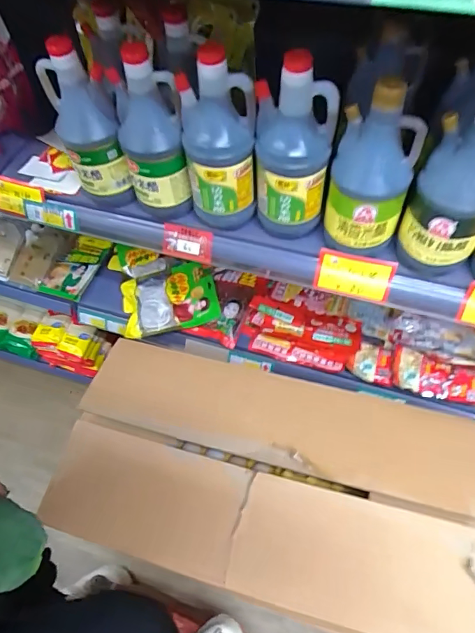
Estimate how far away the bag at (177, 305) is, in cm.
95.1
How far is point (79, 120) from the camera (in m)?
0.540
